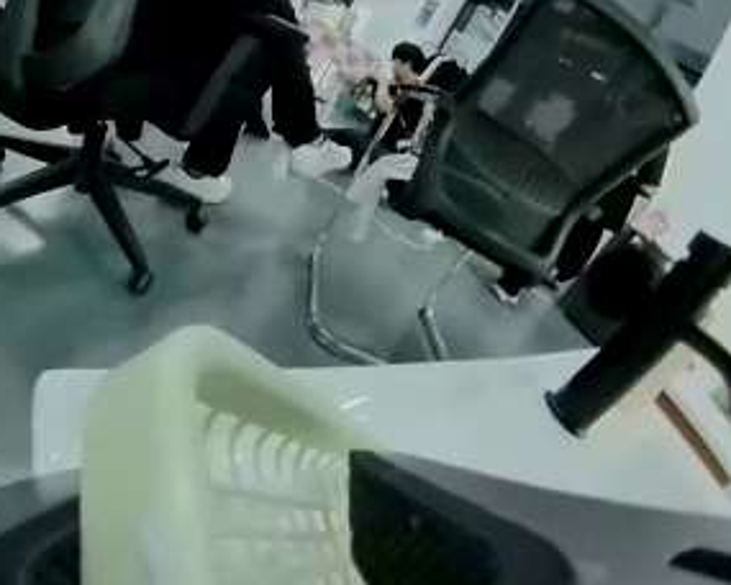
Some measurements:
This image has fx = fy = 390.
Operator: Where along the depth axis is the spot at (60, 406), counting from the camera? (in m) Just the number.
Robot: 0.10
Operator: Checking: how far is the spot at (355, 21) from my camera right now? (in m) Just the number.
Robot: 5.58
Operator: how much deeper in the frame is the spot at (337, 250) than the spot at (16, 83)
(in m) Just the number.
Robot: 1.12
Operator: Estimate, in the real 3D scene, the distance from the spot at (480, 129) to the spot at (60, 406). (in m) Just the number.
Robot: 0.91
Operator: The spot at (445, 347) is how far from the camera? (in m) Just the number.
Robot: 1.42
